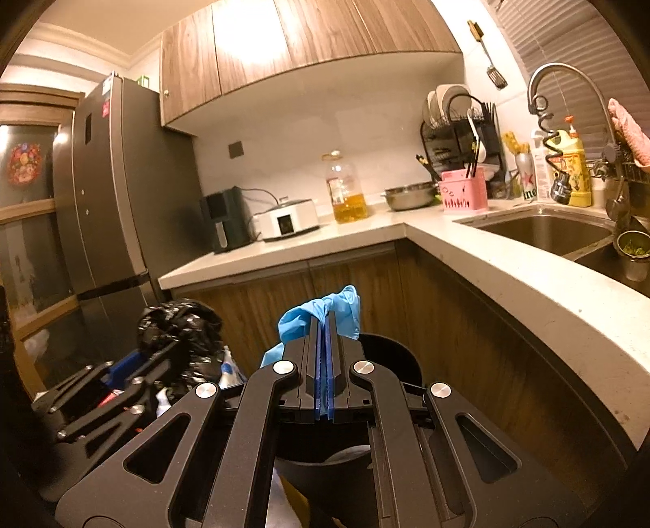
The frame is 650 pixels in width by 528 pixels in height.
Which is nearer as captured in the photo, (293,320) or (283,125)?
(293,320)

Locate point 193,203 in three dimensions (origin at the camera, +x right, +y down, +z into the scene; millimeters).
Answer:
(-712, -305, 1221)

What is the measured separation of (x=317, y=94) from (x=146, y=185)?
38.98 inches

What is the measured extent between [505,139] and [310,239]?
0.817 metres

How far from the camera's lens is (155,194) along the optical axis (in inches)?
35.63

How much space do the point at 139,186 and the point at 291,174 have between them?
0.782 meters

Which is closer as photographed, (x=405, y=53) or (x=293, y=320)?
(x=293, y=320)

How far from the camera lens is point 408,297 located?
80.3cm

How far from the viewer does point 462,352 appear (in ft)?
1.462

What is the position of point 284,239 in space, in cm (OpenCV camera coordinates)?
(-15.8, -8.1, 102.7)

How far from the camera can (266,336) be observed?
35.07 inches

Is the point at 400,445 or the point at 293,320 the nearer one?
the point at 400,445

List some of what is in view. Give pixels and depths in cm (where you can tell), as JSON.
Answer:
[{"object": "black bag", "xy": [175, 329], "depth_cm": 13.7}, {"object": "blue rubber glove", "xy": [320, 314], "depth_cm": 12.0}, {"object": "bin", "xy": [389, 358], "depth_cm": 31.4}, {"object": "sink", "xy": [544, 231]}, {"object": "tall fridge", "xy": [113, 202], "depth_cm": 67.7}, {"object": "L-shaped kitchen counter", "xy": [507, 276], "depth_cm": 21.5}]

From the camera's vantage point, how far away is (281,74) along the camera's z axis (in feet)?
2.756

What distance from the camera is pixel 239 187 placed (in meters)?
1.307

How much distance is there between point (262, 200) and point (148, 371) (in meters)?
1.276

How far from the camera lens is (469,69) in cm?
73.7

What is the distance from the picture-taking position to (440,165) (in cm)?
113.0
